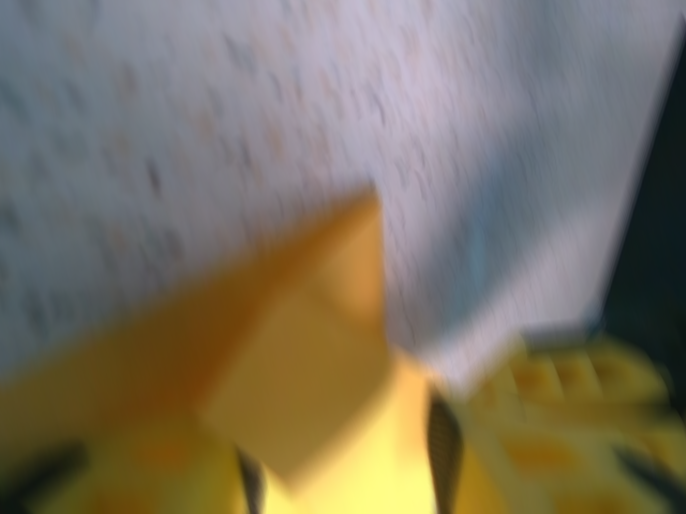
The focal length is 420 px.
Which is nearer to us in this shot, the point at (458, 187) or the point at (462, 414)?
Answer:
The point at (462, 414).
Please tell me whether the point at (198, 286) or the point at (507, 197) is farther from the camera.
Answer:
The point at (507, 197).
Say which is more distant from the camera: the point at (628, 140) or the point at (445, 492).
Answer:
The point at (628, 140).
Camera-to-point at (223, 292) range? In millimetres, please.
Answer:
84 millimeters.
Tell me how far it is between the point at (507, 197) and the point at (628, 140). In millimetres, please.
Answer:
275 millimeters.
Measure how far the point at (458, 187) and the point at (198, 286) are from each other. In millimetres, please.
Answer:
102 millimeters.
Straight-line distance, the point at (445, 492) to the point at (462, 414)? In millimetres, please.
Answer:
16 millimeters.
